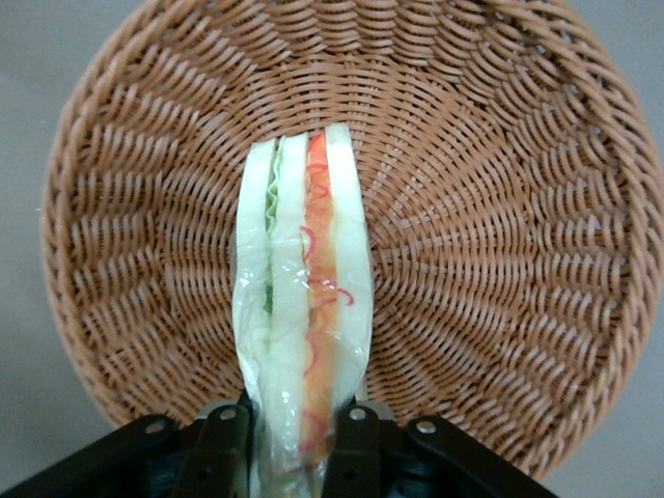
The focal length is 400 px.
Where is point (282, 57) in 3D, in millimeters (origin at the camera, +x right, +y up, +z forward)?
(-27, 103, 209)

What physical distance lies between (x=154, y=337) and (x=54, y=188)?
9.5 cm

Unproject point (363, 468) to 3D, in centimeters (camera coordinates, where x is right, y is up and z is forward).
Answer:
(0.6, -4.7, 8.8)

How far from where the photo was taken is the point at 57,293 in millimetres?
202

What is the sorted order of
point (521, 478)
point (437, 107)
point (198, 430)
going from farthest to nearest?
point (437, 107)
point (198, 430)
point (521, 478)

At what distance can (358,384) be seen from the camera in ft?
0.446

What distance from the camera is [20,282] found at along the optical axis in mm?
260

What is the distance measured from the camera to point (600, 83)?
0.168m

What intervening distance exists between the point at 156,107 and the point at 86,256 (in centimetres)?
8.4

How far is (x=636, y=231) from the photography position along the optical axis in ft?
0.567

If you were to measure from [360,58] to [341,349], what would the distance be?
0.153 m

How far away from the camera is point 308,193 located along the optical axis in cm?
16.6

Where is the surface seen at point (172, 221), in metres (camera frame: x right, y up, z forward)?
(-0.094, 0.019, 0.232)

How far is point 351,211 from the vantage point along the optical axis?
16.3 cm

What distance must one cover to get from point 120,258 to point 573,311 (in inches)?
9.52

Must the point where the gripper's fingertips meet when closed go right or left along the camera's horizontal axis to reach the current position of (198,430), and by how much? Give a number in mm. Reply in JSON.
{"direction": "left", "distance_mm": 27}

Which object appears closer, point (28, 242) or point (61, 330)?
point (61, 330)

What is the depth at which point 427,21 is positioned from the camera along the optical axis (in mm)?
182

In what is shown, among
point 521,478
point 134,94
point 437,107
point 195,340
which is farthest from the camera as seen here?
point 195,340

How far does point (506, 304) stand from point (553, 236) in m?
0.045

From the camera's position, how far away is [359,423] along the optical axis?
113 mm

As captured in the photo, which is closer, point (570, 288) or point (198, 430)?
point (198, 430)

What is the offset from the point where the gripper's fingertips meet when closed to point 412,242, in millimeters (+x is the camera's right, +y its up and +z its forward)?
(55, 59, 59)

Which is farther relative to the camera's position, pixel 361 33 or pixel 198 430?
pixel 361 33

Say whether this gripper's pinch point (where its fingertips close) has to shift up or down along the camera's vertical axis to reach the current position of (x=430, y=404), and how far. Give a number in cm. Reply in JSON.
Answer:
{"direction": "down", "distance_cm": 3.8}

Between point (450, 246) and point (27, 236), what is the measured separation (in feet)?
0.857

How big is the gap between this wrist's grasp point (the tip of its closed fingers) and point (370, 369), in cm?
8.7
